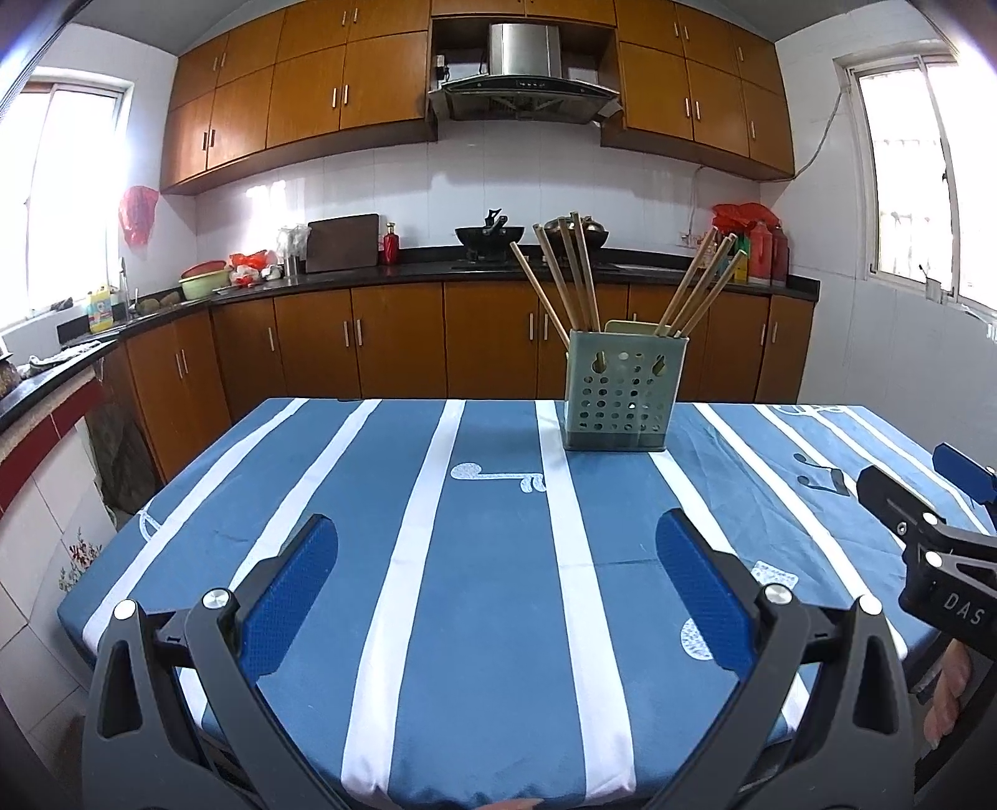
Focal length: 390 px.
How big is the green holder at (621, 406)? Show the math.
Real size ~ 15.5 cm
Opposite edges: (619, 450), (629, 321)
Size in the image = sqrt((629 - 619)**2 + (450 - 321)**2) = 129 px
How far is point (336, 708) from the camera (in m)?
0.156
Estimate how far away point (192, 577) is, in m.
0.222
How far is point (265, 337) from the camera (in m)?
1.468
